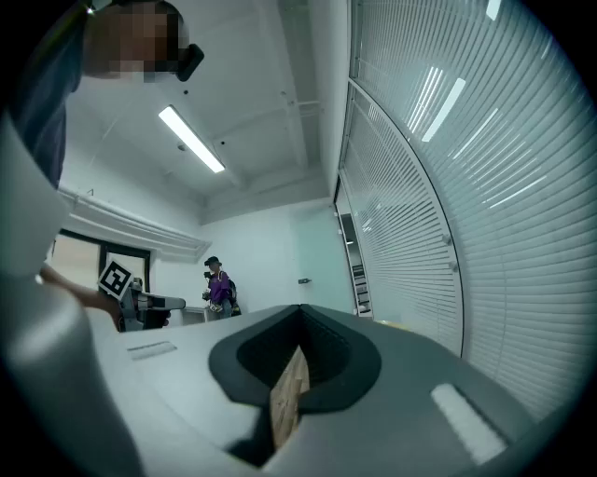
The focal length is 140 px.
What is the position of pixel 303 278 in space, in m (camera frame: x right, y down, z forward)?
(0.069, 0.689, 2.246)

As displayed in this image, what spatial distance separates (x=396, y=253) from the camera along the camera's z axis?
0.77m

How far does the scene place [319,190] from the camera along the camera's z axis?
2.58 meters

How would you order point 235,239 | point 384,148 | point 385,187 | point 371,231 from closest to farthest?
point 384,148, point 385,187, point 371,231, point 235,239

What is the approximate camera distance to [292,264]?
2.33 m

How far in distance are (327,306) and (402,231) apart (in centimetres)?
182.0

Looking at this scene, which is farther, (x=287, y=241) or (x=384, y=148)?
(x=287, y=241)

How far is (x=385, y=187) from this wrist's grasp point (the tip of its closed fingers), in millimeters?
918

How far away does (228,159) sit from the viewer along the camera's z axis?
7.311 feet

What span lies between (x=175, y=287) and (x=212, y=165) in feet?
7.99

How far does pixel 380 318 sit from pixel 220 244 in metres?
2.90

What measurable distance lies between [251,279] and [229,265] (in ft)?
1.84

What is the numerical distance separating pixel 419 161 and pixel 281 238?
87.38 inches

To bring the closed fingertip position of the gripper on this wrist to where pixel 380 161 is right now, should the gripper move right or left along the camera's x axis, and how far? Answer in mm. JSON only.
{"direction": "right", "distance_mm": 505}

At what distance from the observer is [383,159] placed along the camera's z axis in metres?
0.69

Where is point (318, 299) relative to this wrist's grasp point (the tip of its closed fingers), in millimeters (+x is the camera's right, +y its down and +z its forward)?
(313, 965, 2023)

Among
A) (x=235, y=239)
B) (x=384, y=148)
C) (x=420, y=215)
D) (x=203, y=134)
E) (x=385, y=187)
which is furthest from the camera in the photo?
(x=235, y=239)

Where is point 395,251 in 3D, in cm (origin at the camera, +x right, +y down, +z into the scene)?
(60.5, 9.5, 79.0)

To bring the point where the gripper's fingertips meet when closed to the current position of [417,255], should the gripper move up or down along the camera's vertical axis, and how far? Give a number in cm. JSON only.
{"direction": "down", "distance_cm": 4.4}

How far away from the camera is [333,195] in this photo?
2279mm

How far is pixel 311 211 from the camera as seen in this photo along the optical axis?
2471mm

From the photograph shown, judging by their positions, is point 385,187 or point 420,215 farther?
point 385,187

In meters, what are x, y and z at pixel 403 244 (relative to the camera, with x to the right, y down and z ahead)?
(0.587, 0.048, 0.690)

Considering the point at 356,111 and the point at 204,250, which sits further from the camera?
the point at 204,250

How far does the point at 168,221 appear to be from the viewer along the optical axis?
214.2 centimetres

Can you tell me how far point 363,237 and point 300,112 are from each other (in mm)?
1847

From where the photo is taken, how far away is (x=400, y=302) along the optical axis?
74.6cm
